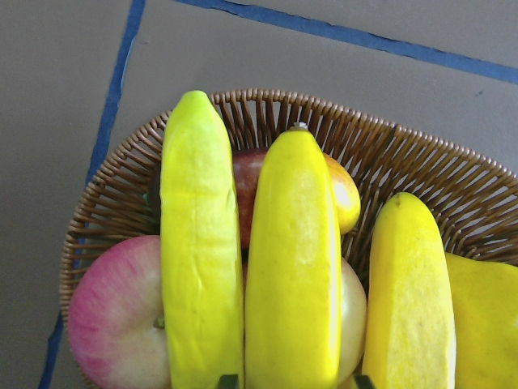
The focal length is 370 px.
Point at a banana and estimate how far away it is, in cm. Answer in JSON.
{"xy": [294, 292], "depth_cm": 14.9}
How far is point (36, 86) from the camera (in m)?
0.26
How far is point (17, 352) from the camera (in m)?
0.27
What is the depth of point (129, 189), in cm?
23.2
